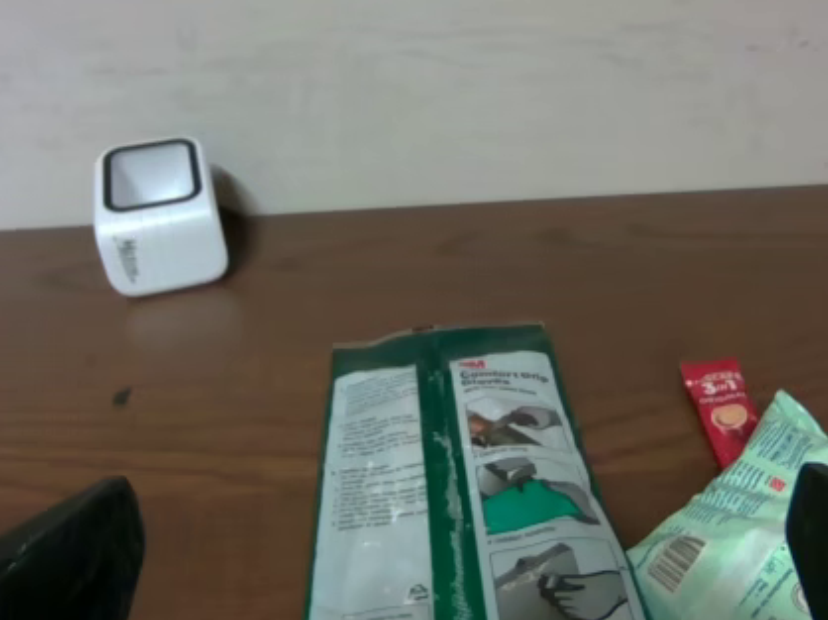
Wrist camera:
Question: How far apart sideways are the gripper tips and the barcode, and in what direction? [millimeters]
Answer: 92 mm to the right

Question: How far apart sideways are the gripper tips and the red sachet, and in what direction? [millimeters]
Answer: 144 mm to the right

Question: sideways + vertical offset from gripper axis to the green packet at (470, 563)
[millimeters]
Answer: 6 mm to the right; 134 mm down

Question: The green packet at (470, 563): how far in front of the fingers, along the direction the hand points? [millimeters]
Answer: 118 mm

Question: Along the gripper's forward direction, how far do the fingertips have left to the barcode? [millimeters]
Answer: 123 mm

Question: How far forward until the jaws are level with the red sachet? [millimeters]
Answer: 240 mm

